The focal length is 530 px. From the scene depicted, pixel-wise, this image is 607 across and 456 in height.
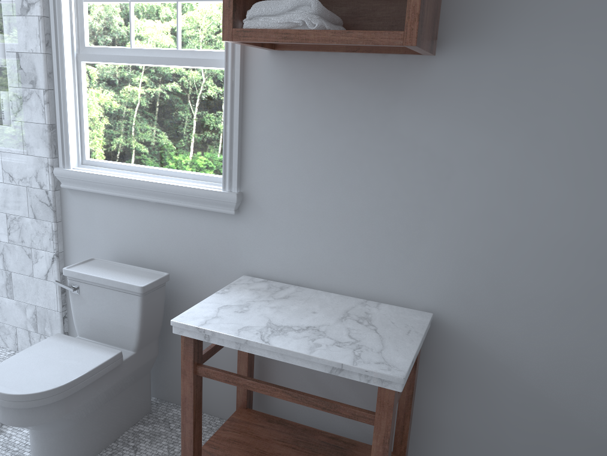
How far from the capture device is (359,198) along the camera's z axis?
6.82 ft

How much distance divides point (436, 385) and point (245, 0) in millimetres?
1608

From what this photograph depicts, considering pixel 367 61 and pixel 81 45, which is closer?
pixel 367 61

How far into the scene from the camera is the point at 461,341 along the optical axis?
2.04m

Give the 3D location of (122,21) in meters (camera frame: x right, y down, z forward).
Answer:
(-4.67, -5.32, 13.74)

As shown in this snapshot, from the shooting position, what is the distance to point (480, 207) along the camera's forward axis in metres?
1.91

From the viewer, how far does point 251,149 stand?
221 cm

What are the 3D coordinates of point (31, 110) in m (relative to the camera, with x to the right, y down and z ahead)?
(-2.62, -1.14, 5.13)

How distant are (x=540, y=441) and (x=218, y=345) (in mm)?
1284

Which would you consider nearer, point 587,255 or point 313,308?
point 587,255

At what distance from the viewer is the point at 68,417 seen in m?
2.05

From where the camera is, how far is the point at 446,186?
76.4 inches

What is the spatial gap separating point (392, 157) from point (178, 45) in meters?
1.08

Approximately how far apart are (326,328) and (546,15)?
4.13 feet

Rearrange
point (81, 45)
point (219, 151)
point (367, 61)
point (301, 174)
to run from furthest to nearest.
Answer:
point (219, 151) → point (81, 45) → point (301, 174) → point (367, 61)

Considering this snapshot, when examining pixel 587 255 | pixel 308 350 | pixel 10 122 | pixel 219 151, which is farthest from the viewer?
pixel 219 151

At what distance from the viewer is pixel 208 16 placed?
13909mm

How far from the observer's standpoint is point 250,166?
2.23 m

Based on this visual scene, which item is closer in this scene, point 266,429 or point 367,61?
point 367,61

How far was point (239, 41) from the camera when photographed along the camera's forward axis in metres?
1.75

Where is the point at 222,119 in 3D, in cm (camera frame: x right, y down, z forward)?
(-213, -285, 1401)

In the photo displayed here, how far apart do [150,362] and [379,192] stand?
133 centimetres

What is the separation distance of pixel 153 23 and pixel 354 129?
13.4 m
